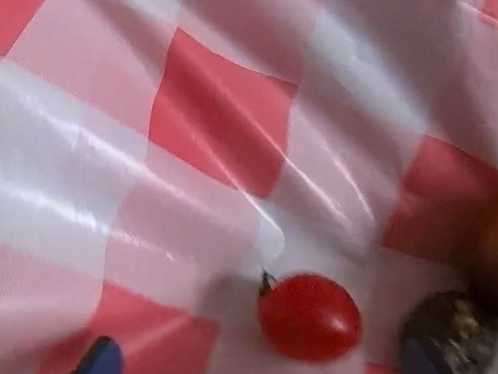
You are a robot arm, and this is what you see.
Q1. What's the minimum gripper opening that fits around the cherry tomato at pixel (307,317)?
1) 2.5 inches
2) 1.4 inches
3) 0.8 inches
4) 4.5 inches
A1. 2

Q2. Tell me how far into the scene the cherry tomato at pixel (307,317) sits, measured from the camera.
1) 1.5 inches
2) 5.2 inches
3) 0.8 inches
4) 2.8 inches
A2. 2

